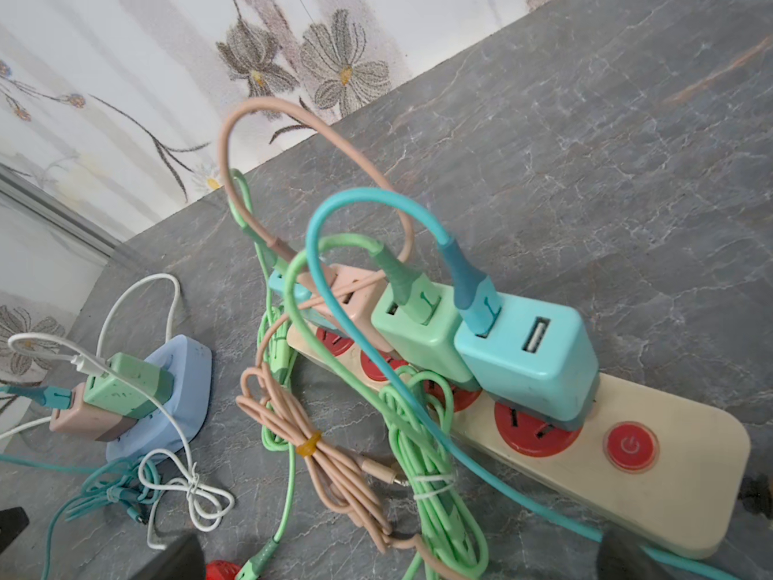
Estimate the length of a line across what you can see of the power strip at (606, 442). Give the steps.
Physical size ~ 4.7 cm
Edge pixels: (577, 500), (636, 384)
Apparent size = sqrt((636 - 577)**2 + (500 - 384)**2) = 130 px
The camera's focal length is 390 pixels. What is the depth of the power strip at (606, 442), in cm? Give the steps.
Depth = focal length * physical size / apparent size = 390 * 4.7 / 130 = 14.1 cm
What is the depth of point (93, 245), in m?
0.721
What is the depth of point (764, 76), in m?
0.208
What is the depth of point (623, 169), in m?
0.228
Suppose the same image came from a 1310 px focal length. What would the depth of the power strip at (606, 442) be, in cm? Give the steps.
Depth = focal length * physical size / apparent size = 1310 * 4.7 / 130 = 47.4 cm
